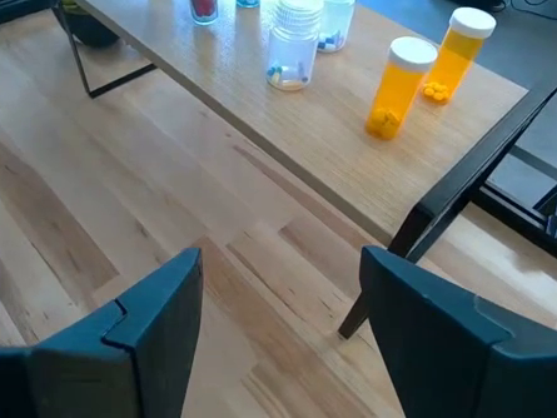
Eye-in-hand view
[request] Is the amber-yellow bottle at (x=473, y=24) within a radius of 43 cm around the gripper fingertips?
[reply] yep
